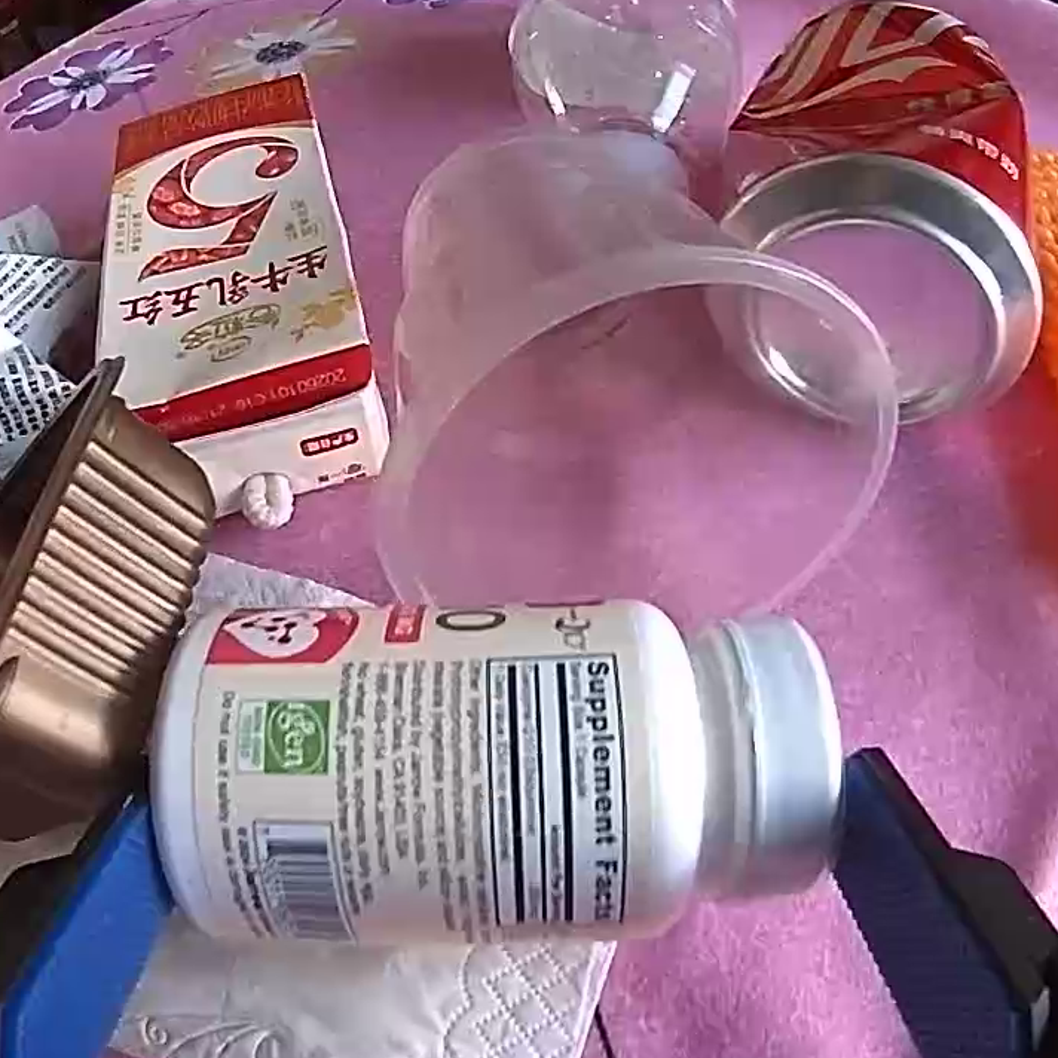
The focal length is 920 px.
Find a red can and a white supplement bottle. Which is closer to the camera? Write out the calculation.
Red can: at (893, 179), depth ≈ 13.3 cm
White supplement bottle: at (492, 766), depth ≈ 9.7 cm
Depths: 9.7 < 13.3
Closer to the camera: white supplement bottle
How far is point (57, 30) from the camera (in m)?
1.385
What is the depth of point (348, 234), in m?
0.228
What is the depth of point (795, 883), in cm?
10.2
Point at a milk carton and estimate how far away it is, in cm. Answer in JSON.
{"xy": [232, 268], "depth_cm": 17.1}
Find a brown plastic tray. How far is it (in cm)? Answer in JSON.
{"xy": [46, 624], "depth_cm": 9.7}
